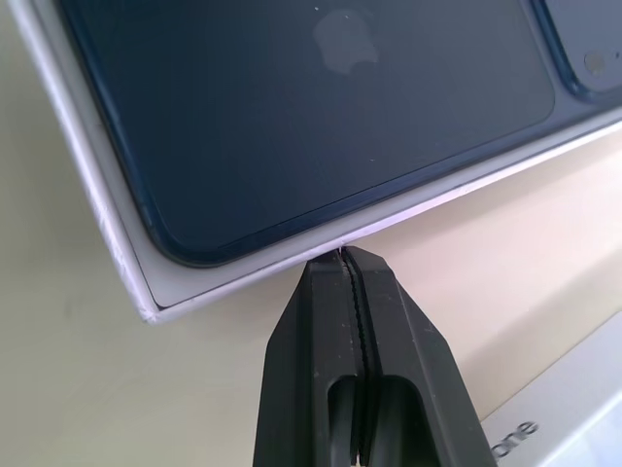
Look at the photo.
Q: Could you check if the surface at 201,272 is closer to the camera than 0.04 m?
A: Nope.
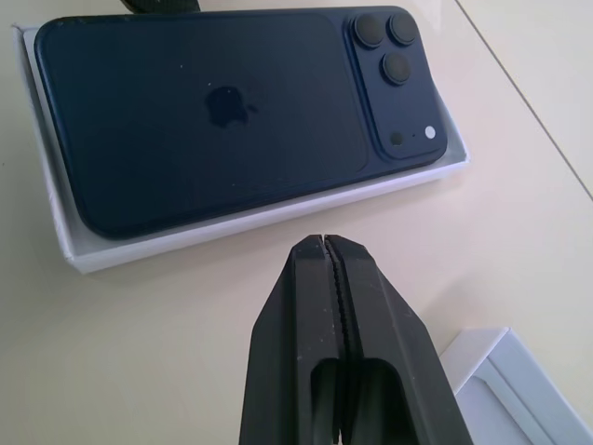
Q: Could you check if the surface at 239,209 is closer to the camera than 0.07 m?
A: Nope.
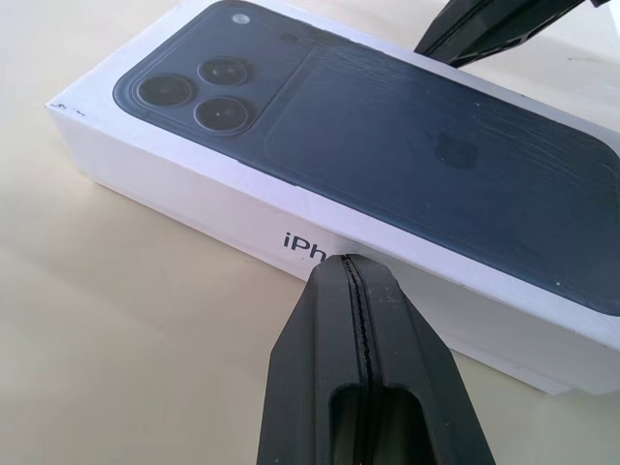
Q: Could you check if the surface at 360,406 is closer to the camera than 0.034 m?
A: Nope.
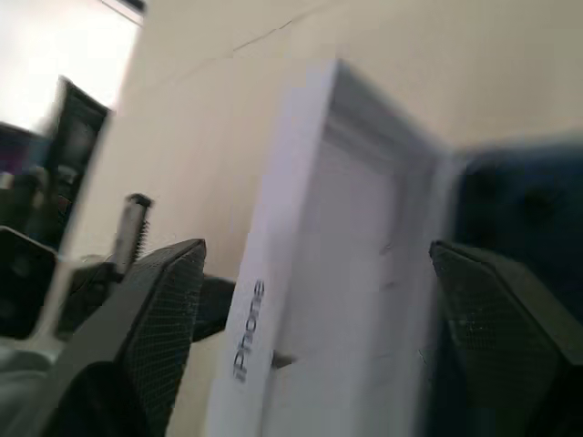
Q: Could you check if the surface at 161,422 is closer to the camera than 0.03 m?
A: Nope.
